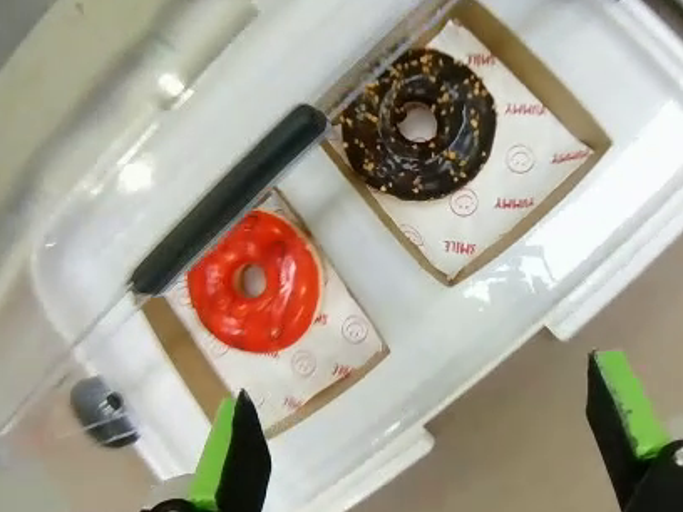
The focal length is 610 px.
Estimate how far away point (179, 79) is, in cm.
39.0
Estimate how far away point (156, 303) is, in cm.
37.9
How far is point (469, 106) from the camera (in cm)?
36.1
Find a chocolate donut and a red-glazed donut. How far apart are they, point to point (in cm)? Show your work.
Chocolate donut: at (400, 166), depth ≈ 36.4 cm
Red-glazed donut: at (267, 323), depth ≈ 35.1 cm
Gap across the image ≈ 12.2 cm
Depth gap = 36.4 - 35.1 = 1.3 cm
Total distance = sqrt(gap across the image^2 + depth gap^2) = sqrt(12.2^2 + 1.3^2) = 12.3 cm
